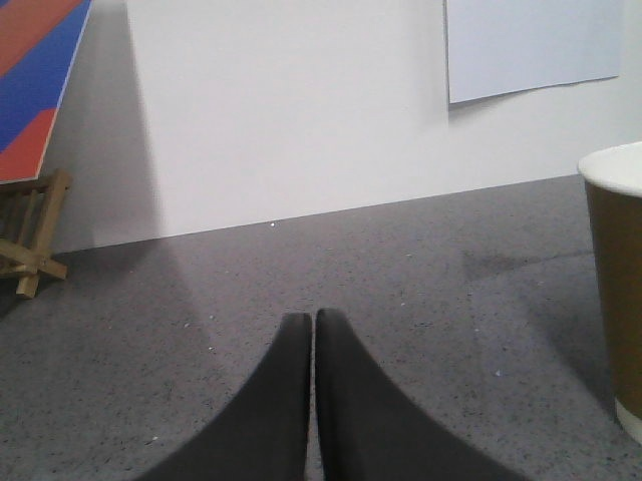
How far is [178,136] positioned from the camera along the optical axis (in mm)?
651

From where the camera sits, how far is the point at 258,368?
0.294 feet

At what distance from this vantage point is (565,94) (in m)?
0.60

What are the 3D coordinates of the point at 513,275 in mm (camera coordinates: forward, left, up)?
(411, -169, -46)

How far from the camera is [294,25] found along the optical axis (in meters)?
0.60

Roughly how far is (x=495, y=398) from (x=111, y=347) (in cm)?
29.8

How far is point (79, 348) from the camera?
42.2 cm

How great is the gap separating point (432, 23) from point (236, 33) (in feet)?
0.77

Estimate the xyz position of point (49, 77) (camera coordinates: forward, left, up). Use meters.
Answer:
(0.462, 0.239, 0.131)

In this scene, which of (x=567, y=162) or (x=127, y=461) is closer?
(x=127, y=461)

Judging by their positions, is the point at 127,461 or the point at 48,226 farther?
the point at 48,226

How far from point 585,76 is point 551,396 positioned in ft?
1.52

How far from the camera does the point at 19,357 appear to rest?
0.42 meters

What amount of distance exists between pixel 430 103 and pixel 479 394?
418 mm

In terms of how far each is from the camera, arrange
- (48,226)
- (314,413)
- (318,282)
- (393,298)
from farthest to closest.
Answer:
(48,226)
(318,282)
(393,298)
(314,413)

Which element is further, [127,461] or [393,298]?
[393,298]

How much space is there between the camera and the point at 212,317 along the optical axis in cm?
43.1

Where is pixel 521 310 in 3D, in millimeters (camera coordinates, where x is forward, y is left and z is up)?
(360, -154, -66)

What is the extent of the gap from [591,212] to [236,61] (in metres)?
0.48

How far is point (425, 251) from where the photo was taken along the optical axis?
19.33 inches

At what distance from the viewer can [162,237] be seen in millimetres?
699

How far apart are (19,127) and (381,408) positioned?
0.46 meters

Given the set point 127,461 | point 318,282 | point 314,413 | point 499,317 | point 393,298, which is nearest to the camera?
point 314,413
